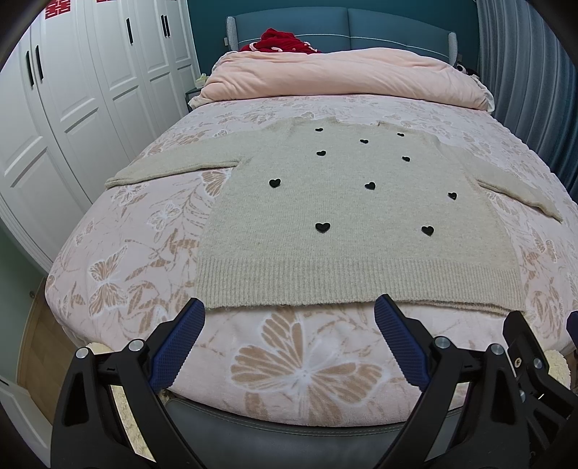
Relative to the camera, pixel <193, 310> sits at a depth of 0.096 m.
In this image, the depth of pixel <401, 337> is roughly 0.079 m.
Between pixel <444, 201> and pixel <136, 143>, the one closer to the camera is pixel <444, 201>.
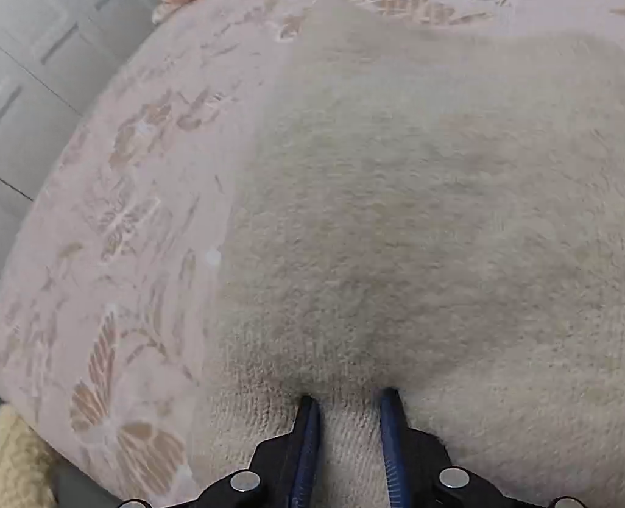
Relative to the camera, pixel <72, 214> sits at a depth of 0.423 m.
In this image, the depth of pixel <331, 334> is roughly 0.112 m.
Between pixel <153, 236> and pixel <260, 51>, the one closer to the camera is pixel <153, 236>.
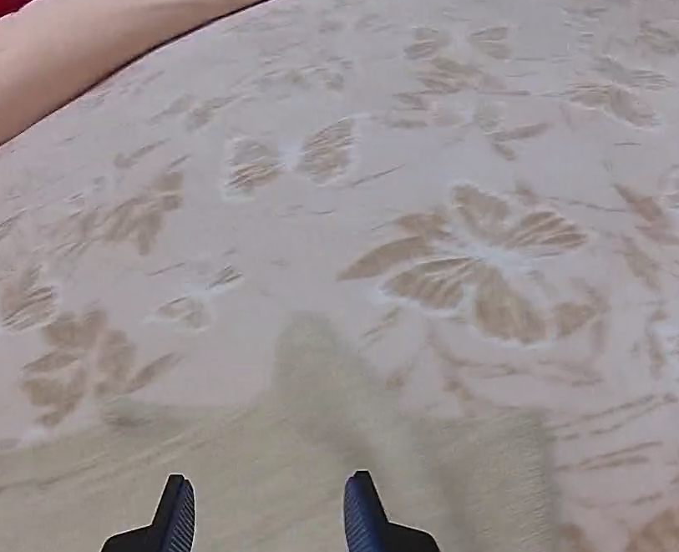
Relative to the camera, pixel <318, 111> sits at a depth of 0.480 m.
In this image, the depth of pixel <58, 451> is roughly 0.252 m.
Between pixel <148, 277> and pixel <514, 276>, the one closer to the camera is pixel <514, 276>.
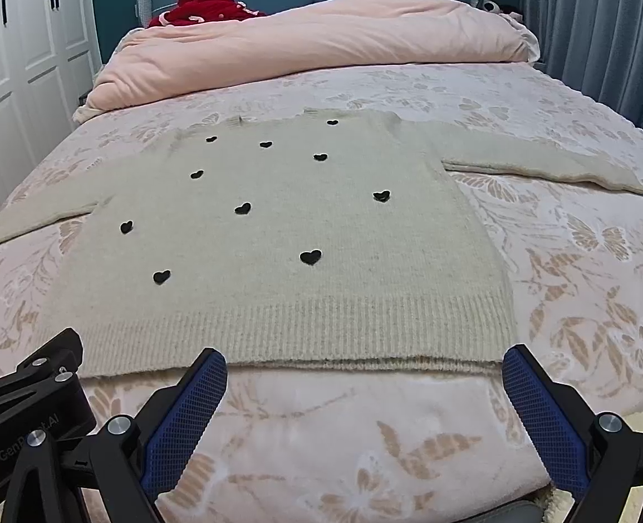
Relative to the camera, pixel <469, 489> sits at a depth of 0.182 m.
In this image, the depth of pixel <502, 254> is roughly 0.325 m.
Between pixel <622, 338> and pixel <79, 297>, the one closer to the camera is pixel <622, 338>.
